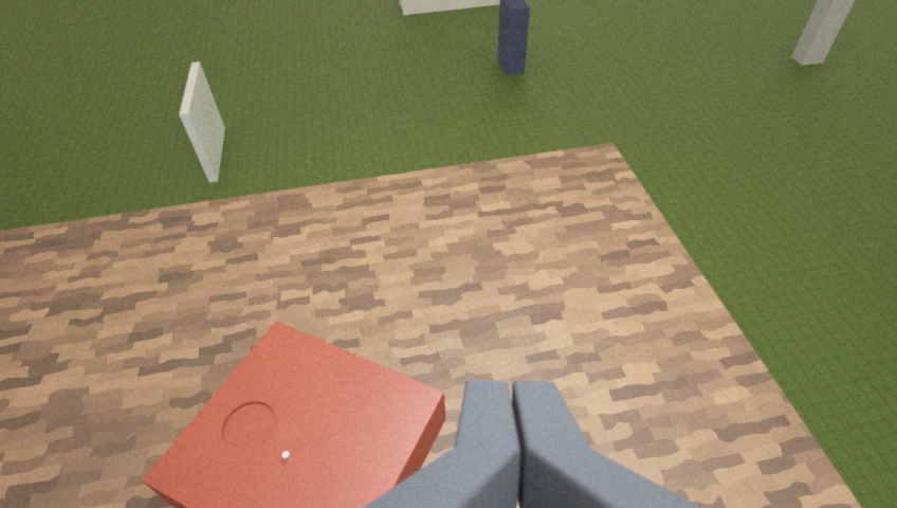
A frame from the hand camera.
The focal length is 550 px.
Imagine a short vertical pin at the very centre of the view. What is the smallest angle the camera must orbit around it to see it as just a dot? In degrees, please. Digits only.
43
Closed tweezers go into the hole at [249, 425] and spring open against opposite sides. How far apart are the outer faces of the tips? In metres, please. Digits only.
0.04
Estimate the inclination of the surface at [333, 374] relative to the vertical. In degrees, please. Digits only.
90
